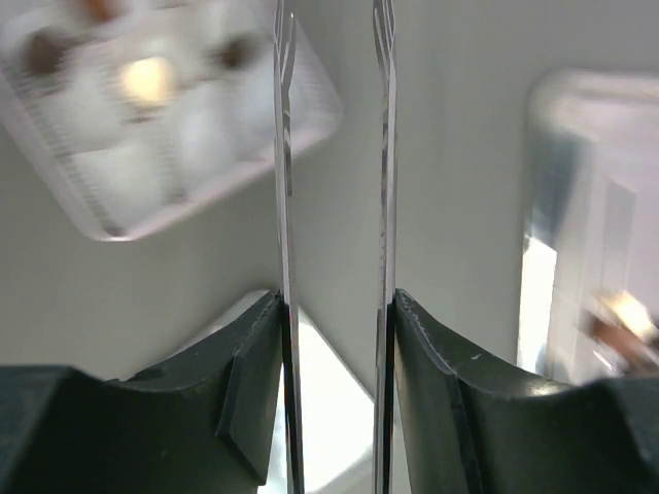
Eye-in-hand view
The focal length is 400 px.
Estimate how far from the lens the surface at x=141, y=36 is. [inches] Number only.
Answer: 10.9
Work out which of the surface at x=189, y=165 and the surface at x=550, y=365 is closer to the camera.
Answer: surface at x=189, y=165
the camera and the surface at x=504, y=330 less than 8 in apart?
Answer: No.
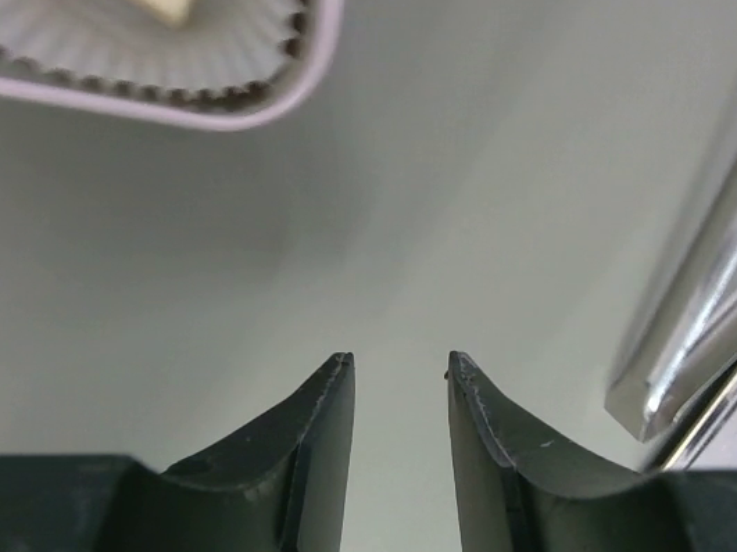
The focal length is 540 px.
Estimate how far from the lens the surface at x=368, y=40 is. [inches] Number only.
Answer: 6.0
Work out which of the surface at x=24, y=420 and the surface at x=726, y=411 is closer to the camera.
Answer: surface at x=24, y=420
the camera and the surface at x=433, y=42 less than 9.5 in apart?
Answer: Yes.
